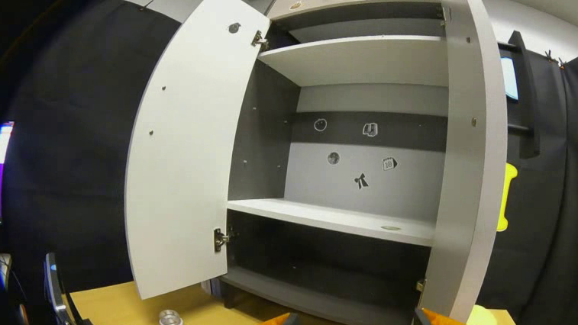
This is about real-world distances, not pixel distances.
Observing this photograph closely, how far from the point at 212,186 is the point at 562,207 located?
51.52 inches

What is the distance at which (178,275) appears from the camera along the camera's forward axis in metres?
0.449

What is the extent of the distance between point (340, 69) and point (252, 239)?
598 millimetres

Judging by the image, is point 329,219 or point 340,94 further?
point 340,94

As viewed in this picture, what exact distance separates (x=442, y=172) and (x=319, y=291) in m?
0.481

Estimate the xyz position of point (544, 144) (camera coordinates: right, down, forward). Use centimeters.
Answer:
(105.2, -17.1, 61.8)

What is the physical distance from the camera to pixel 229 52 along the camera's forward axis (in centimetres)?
53.1

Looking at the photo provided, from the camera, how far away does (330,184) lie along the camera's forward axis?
706 millimetres

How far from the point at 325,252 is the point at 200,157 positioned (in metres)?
0.528

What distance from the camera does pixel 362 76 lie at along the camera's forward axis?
0.648 metres

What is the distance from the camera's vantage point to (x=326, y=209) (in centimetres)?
61.0

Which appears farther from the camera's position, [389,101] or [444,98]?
[389,101]

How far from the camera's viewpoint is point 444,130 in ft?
1.795

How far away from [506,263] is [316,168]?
0.907 meters

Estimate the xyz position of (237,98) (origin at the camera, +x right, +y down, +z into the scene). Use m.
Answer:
(-0.131, -0.179, 0.578)

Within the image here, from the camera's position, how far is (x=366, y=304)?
465 mm

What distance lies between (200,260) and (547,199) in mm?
1286

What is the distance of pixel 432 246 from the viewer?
326 mm

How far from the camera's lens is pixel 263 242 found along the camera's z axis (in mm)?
715

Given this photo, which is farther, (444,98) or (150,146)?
(444,98)

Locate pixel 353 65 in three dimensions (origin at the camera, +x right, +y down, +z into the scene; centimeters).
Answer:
(15.0, -30.2, 59.5)
